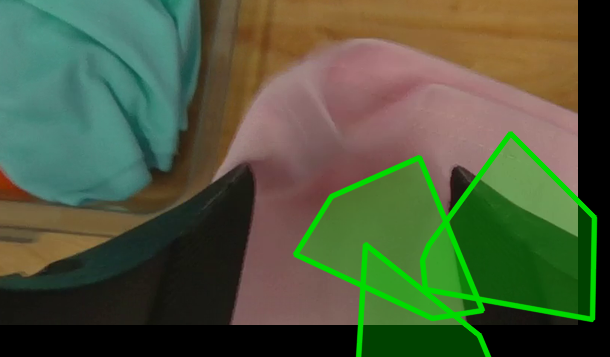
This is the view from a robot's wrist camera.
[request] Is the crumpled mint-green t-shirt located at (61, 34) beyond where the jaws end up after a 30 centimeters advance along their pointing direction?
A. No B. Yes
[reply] A
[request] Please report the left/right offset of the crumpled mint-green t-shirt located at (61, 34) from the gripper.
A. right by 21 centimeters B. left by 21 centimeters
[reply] B
